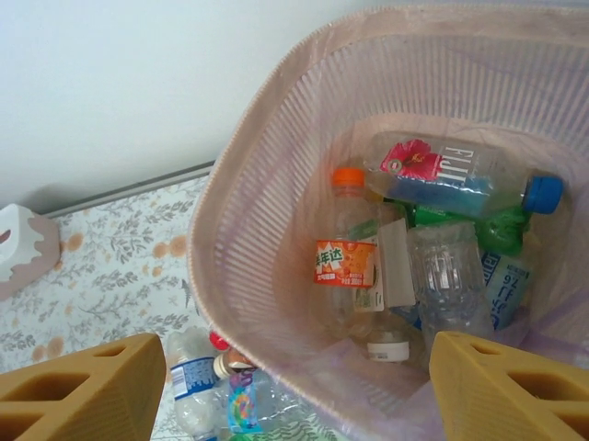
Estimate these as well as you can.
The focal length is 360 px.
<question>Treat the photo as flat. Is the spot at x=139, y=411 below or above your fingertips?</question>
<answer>below</answer>
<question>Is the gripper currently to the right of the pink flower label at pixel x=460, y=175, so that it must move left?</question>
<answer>no</answer>
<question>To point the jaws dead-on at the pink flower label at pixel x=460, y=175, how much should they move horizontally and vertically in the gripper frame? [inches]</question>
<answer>5.6 inches to the right, 1.2 inches down</answer>
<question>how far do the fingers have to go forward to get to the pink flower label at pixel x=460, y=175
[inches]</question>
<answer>8.9 inches</answer>
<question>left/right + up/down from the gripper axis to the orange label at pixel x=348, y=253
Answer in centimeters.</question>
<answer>4.7 centimeters to the right, 9.9 centimeters down</answer>
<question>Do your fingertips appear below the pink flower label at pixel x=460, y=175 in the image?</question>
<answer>yes</answer>
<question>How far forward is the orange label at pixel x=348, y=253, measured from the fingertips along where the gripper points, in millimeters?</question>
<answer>210 millimeters</answer>
